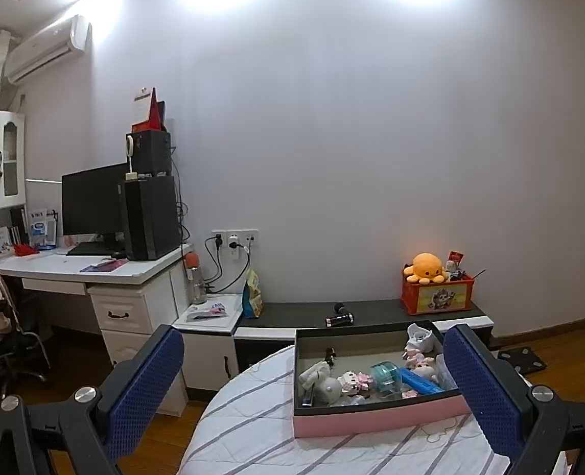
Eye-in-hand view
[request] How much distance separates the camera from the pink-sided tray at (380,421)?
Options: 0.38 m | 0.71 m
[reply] 0.38 m
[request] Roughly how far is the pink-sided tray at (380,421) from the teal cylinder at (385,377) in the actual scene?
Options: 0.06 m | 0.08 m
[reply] 0.08 m
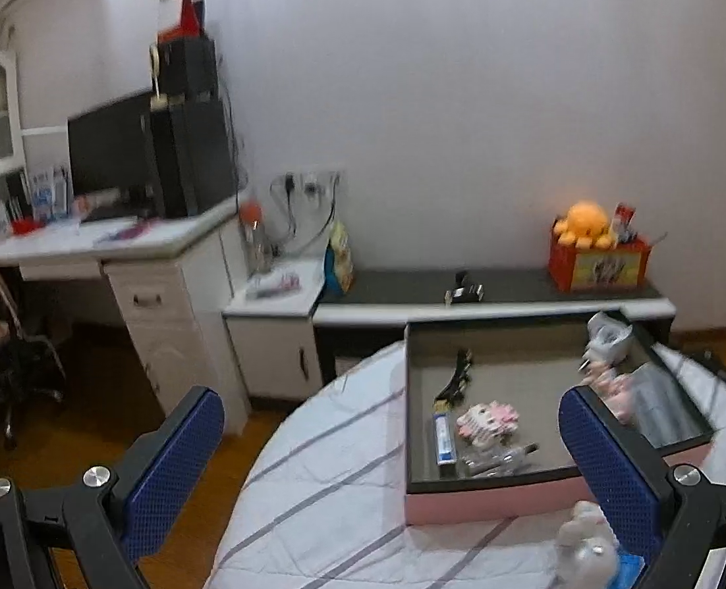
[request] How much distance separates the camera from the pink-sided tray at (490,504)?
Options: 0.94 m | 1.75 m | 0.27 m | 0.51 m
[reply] 0.27 m
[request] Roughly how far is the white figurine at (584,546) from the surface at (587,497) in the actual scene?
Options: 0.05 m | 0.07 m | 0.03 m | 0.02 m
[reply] 0.07 m
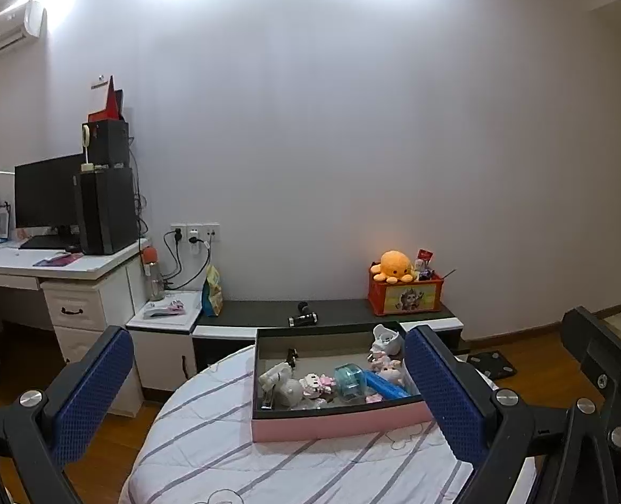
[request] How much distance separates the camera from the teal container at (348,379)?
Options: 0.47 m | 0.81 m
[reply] 0.47 m
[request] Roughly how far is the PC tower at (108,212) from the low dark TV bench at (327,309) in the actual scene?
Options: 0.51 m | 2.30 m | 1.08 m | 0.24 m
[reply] 1.08 m
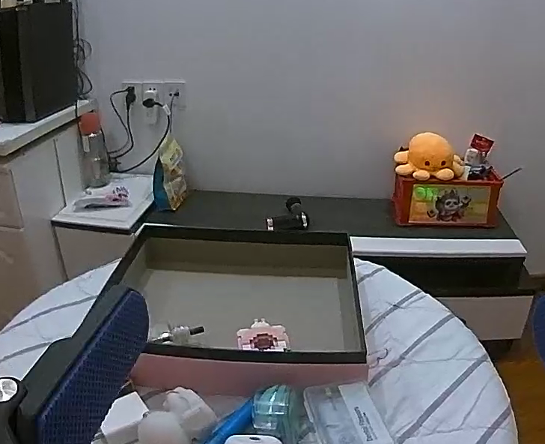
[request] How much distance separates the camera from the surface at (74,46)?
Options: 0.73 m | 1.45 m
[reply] 1.45 m
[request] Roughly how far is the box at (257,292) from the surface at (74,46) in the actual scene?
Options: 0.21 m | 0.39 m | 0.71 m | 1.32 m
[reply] 1.32 m
